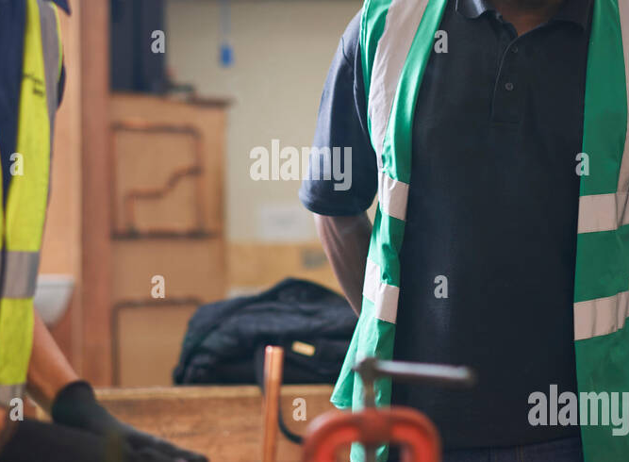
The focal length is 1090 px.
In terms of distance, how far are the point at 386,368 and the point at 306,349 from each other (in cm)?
215

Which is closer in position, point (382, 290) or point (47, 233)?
point (382, 290)

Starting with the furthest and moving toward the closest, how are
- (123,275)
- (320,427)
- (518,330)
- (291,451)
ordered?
(123,275) → (291,451) → (518,330) → (320,427)

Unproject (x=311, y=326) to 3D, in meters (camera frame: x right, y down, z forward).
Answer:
(-0.01, 0.29, 3.27)

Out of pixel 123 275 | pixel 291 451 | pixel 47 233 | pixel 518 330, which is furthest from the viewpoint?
pixel 123 275

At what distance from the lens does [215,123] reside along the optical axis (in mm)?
6470

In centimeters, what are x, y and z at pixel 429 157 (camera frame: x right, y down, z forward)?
(19, -12, 179)

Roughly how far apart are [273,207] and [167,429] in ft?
24.0

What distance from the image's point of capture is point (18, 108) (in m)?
1.37

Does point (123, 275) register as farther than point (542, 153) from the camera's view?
Yes

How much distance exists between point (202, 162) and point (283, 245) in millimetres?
1244

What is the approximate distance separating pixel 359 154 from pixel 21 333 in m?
0.78

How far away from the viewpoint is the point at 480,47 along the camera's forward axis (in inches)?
72.0

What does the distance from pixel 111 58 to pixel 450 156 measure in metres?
4.56

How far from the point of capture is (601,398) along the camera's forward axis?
5.70 ft

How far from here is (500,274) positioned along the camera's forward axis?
175 centimetres

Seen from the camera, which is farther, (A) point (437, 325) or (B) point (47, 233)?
(B) point (47, 233)

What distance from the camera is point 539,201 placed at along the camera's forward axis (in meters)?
1.76

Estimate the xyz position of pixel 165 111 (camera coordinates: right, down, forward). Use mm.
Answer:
(-840, -673, 6122)

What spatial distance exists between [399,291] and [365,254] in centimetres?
28

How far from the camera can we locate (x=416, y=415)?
3.52 ft

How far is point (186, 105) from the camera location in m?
6.27

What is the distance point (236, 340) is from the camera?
3.29m
